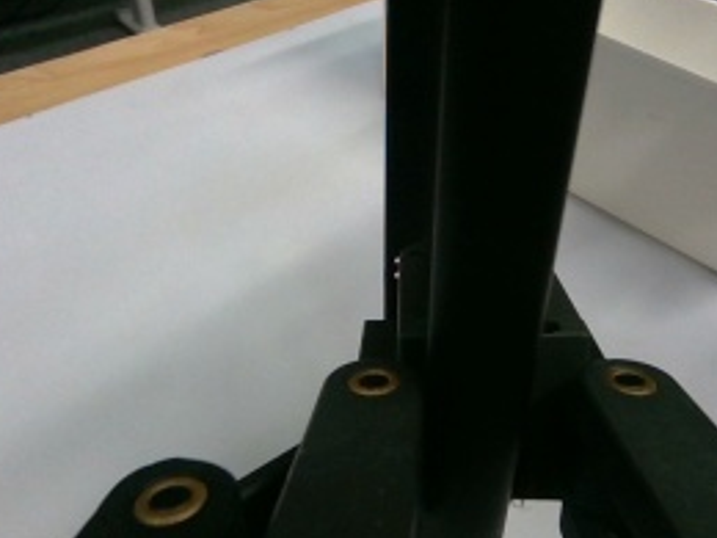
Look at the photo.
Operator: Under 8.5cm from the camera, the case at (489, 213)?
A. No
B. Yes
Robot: B
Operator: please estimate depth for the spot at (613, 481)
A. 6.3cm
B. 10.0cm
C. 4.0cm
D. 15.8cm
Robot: A
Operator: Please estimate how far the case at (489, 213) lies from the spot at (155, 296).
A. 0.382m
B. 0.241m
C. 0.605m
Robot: B
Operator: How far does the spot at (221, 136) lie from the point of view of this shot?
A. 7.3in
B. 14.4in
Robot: B
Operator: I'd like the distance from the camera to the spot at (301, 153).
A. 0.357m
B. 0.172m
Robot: A
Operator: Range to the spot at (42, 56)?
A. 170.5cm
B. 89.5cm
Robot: A
